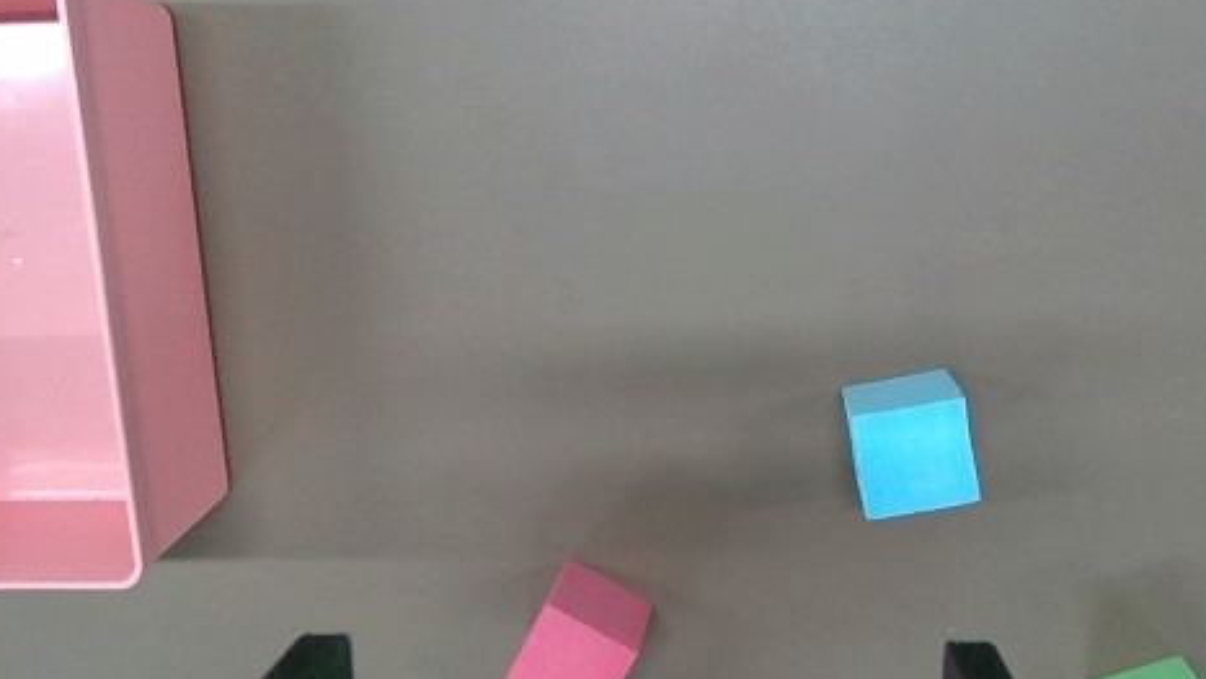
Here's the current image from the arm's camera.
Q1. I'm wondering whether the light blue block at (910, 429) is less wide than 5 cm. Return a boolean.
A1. false

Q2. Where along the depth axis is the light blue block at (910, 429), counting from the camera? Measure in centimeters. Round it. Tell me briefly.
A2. Roughly 53 cm.

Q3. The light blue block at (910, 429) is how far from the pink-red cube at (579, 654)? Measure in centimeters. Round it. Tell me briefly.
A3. Roughly 22 cm.

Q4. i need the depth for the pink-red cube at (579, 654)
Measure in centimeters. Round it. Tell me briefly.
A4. 56 cm, roughly.

